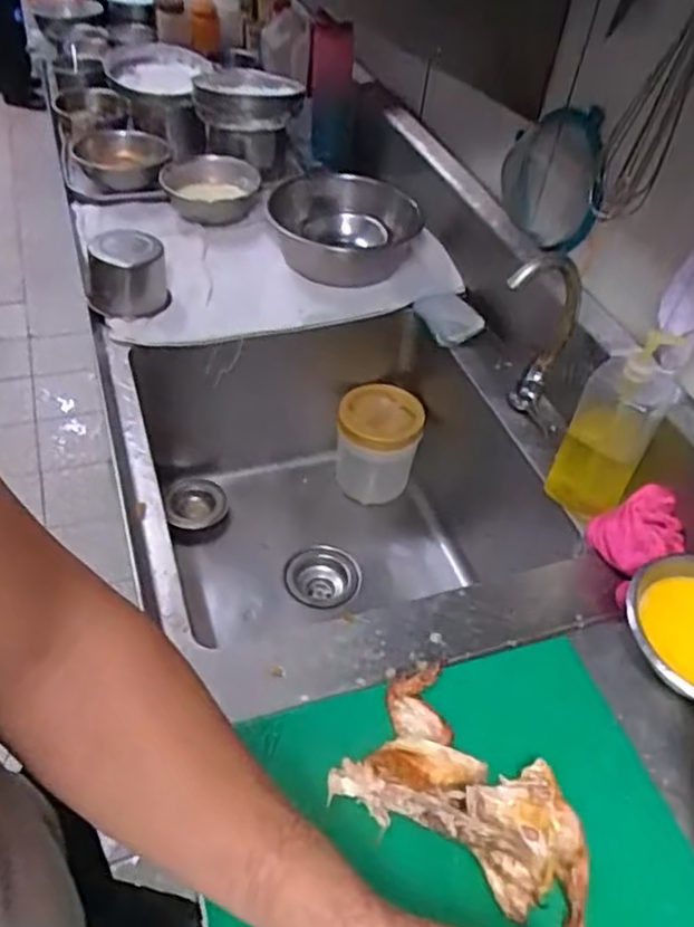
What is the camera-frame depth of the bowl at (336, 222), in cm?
124.6
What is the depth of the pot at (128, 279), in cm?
107.0
